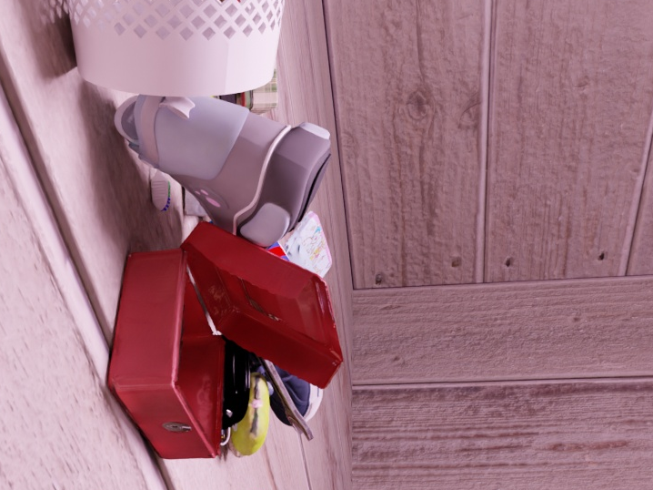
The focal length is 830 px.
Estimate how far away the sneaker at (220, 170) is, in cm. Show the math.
Opposite edges: (114, 115), (314, 196)
Real size parallel to the image plane ≈ 17.8 cm
Size in pixels = √((314 - 114)² + (196 - 115)²) = 216 px
Distance from the camera = focal length · real size / size in pixels = 830 · 17.8 / 216 = 68.4 cm
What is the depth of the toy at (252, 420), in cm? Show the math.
Opposite edges: (265, 380), (236, 456)
Real size parallel to the image plane ≈ 9.3 cm
Size in pixels = √((265 - 236)² + (456 - 380)²) = 81 px
Distance from the camera = focal length · real size / size in pixels = 830 · 9.3 / 81 = 95.3 cm
